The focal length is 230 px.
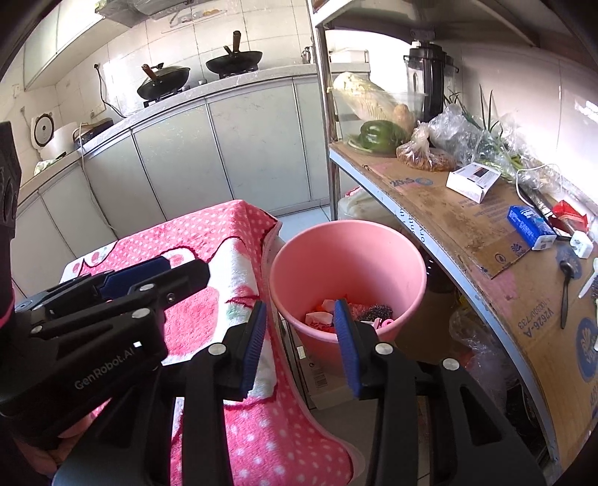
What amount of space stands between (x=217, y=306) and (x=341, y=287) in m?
0.29

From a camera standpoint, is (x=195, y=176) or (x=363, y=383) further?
(x=195, y=176)

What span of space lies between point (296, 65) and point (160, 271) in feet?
3.39

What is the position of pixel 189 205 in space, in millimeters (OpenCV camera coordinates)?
(-575, -214, 1088)

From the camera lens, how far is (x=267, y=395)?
0.549 ft

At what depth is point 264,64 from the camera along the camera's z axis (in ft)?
3.77

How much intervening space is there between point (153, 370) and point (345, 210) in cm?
60.2

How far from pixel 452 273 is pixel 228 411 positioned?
294mm

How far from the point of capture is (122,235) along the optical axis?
41.90 inches

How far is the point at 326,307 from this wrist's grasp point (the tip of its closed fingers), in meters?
0.35

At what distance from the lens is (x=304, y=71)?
2.636 ft

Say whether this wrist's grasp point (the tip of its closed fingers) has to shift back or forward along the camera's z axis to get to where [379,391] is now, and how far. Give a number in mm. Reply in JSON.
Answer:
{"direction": "back", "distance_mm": 64}

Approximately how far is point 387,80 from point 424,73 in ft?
1.60

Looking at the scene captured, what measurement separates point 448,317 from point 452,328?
170 mm

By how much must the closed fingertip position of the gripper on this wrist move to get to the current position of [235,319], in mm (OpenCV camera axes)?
(-68, 39, 96)

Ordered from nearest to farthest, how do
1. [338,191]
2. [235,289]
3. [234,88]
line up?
1. [235,289]
2. [338,191]
3. [234,88]

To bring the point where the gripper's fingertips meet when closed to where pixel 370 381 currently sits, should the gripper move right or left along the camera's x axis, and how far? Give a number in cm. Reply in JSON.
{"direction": "right", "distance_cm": 2.3}

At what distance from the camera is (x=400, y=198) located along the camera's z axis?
1.087ft

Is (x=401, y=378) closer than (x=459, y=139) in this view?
Yes

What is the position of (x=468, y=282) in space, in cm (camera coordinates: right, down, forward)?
(18.9, 3.9, 20.6)

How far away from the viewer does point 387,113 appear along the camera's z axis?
0.44 metres

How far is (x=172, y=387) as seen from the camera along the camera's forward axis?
6.1 cm

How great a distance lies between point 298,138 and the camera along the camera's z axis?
39.76 inches

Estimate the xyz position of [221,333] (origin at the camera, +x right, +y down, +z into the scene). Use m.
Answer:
(-0.081, 0.089, 0.217)

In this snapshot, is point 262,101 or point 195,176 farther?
point 195,176

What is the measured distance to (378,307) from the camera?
1.363 feet

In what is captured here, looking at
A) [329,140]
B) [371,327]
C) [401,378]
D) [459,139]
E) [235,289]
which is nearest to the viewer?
[401,378]
